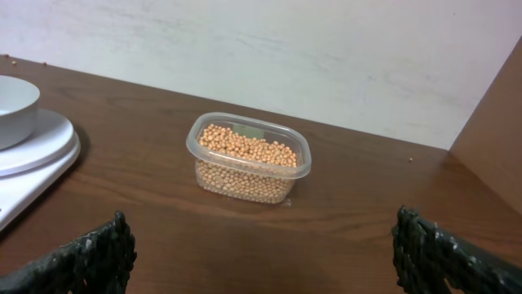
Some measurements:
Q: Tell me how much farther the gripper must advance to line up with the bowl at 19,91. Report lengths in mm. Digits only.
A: 230
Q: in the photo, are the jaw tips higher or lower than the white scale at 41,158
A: Lower.
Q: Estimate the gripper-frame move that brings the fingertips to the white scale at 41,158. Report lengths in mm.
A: 233 to the left, then 57 down, then 175 forward
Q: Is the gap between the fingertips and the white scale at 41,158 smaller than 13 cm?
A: No.
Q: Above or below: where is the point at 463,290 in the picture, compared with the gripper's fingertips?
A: Below.
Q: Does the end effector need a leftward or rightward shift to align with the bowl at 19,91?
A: left
